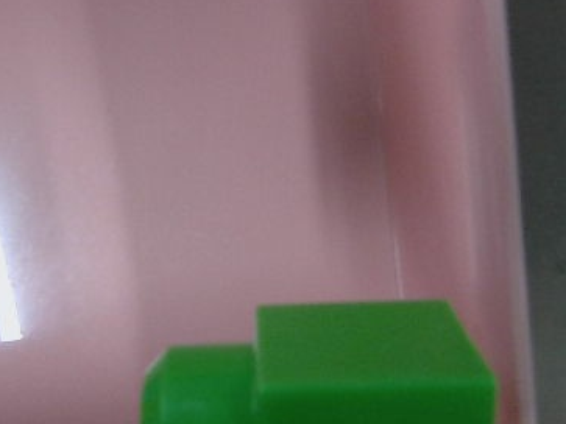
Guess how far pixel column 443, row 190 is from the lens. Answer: The range from the camera to pixel column 443, row 190 is 20.2 cm.
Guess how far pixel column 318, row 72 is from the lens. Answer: The range from the camera to pixel column 318, row 72 is 24.0 cm.
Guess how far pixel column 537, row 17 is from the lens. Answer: The range from the camera to pixel column 537, row 17 is 24.0 cm.
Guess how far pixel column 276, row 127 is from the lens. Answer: The range from the camera to pixel column 276, row 127 is 24.3 cm.
